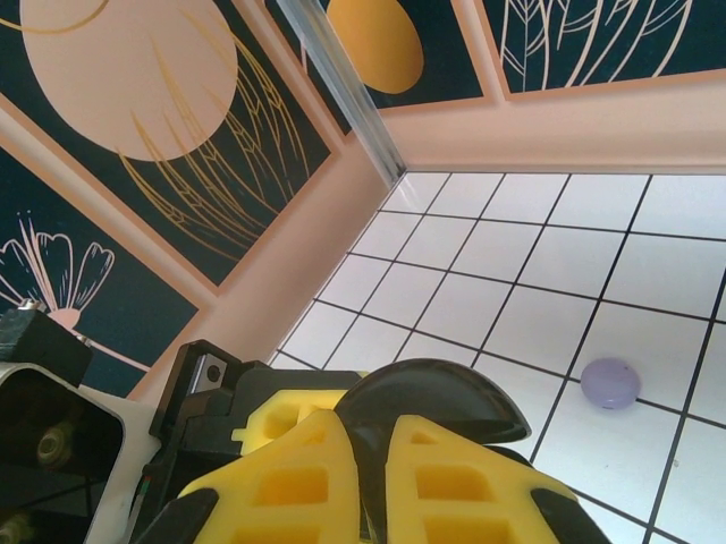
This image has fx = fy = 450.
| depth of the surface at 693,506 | 34.3 centimeters |
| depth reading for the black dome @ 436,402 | 9.8 centimeters |
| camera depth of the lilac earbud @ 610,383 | 40.8 centimeters |
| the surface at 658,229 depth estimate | 50.6 centimeters |
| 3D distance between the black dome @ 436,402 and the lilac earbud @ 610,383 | 38.1 centimeters |
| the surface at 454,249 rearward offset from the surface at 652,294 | 18.4 centimeters |
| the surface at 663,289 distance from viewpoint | 46.1 centimeters |
